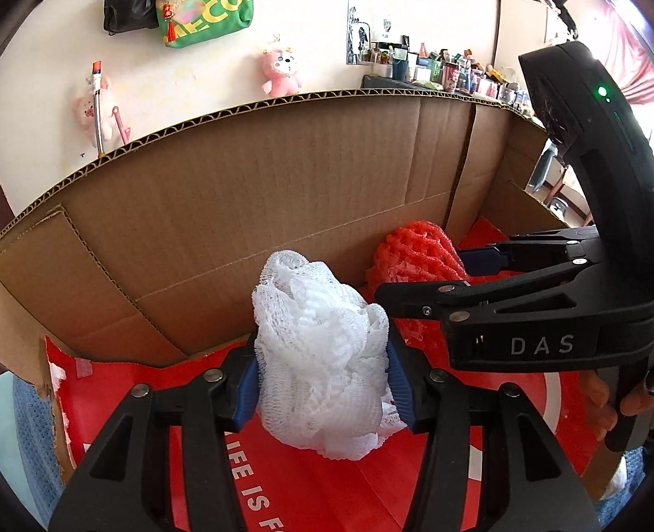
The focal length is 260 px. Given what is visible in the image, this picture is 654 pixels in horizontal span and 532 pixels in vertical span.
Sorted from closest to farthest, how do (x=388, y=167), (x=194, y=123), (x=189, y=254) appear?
(x=194, y=123), (x=189, y=254), (x=388, y=167)

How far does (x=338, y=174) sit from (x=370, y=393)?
91mm

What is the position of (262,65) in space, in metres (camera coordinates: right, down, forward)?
(-0.253, -0.787, 0.764)

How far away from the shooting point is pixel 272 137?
3.27 inches

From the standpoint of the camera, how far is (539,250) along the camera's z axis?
0.11m

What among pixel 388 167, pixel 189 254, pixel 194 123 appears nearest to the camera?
pixel 194 123

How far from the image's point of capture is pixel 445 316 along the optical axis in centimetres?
8.2

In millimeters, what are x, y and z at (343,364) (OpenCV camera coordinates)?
(6, 32, 80)

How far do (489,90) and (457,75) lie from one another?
419 mm

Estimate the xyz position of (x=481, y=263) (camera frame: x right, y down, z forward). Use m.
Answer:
(0.099, -0.001, 0.143)

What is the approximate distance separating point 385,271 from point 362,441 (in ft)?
0.31

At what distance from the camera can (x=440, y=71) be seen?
0.87 meters

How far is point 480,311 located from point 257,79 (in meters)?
1.10

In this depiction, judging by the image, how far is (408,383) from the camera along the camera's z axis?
0.07 m

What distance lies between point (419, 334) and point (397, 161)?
9.2 cm

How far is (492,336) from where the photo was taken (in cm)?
6.2

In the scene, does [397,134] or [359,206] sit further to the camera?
[359,206]

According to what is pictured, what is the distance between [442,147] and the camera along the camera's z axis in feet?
0.42

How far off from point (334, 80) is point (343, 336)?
1226 millimetres

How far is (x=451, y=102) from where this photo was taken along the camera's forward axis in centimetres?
10.7

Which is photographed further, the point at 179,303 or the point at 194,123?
the point at 179,303

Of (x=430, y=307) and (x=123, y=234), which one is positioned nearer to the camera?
(x=123, y=234)

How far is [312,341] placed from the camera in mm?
77
